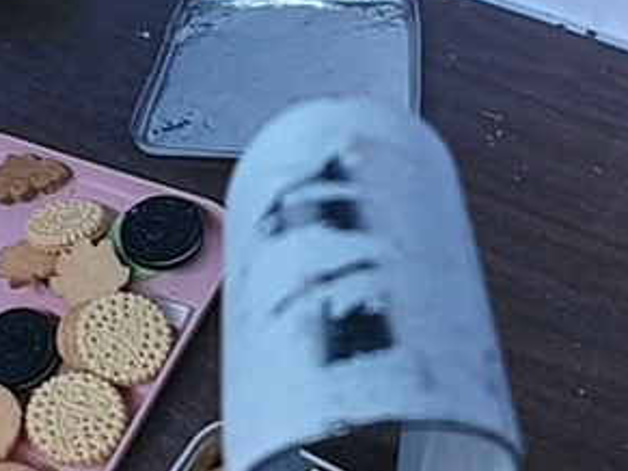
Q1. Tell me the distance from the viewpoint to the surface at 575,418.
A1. Close to 33.6 cm.

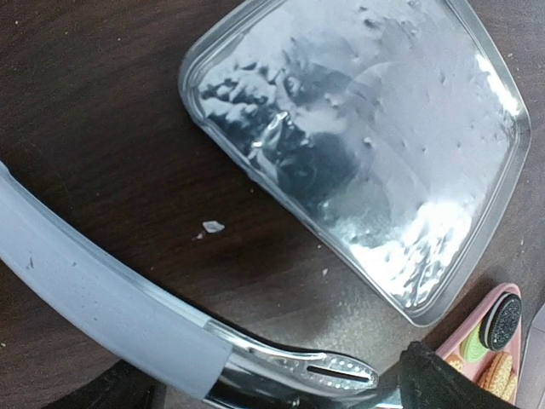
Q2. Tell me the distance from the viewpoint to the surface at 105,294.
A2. Close to 6.6 cm.

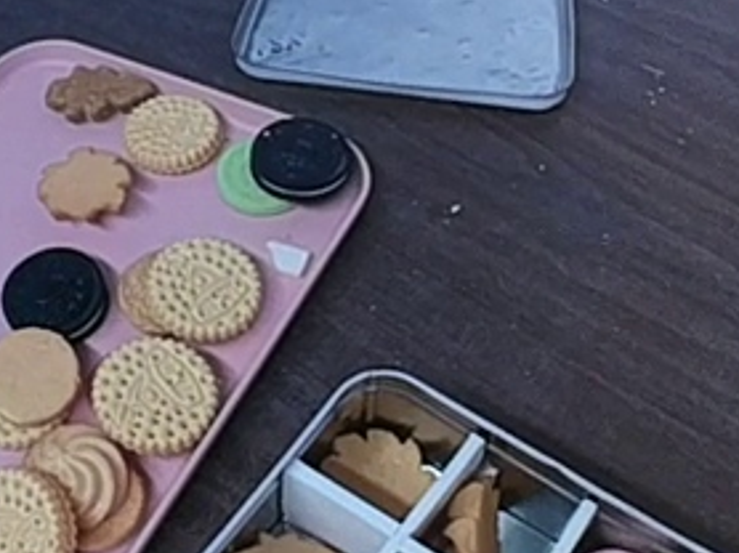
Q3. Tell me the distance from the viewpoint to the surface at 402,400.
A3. Close to 31.1 cm.

